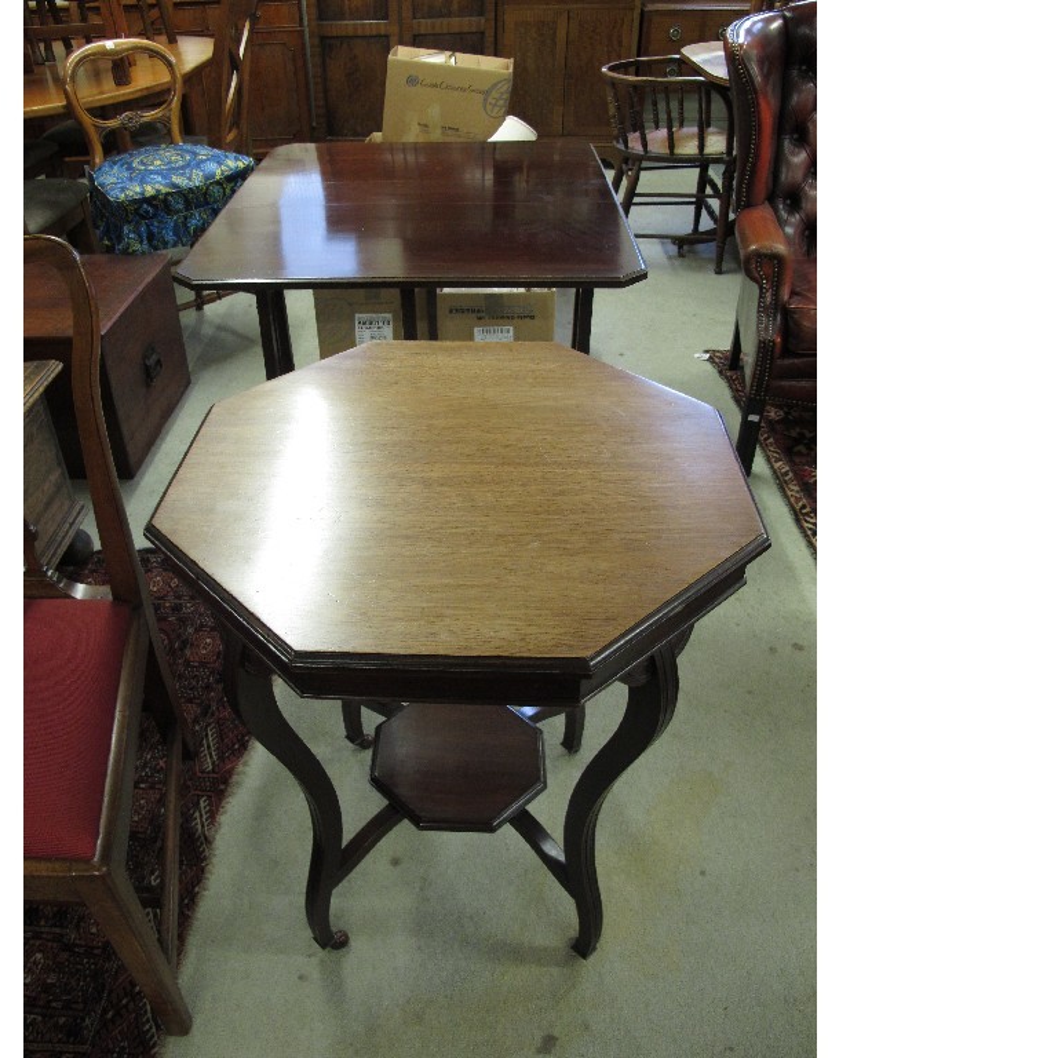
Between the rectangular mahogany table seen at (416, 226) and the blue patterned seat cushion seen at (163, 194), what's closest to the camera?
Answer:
The rectangular mahogany table
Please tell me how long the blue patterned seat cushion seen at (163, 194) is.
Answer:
0.47 metres
